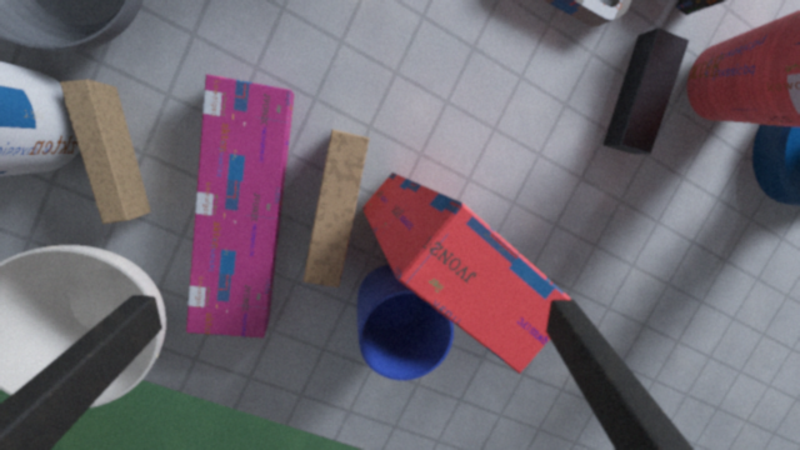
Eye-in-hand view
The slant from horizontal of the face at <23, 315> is 57 degrees.
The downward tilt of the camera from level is 75 degrees.
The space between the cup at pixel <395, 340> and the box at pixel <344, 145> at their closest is 0.015 m.
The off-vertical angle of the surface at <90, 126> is 90 degrees.
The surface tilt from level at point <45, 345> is 55 degrees.
